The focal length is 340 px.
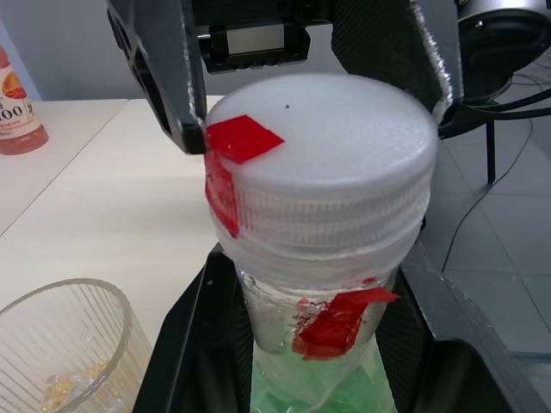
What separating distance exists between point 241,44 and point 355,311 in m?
0.091

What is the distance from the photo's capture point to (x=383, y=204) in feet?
0.164

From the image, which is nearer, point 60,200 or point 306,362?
point 306,362

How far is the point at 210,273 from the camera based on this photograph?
66 mm

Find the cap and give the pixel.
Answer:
(323,151)

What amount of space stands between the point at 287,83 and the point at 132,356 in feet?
0.443

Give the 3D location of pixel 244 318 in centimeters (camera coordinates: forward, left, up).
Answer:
(6.5, 0.6, -2.1)

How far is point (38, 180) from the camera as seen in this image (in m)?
0.414

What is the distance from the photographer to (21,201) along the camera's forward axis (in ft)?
1.245

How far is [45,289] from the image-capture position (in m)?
0.161

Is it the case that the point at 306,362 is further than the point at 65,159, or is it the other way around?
the point at 65,159

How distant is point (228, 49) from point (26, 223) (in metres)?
0.344

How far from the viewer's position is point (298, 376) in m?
0.078

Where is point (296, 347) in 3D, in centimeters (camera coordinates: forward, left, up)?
(6.6, -0.4, -2.7)

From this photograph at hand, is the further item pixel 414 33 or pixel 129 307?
pixel 129 307

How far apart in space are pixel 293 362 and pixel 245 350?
1.3 centimetres

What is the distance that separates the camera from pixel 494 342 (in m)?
0.056

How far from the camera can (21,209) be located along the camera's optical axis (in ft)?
1.205
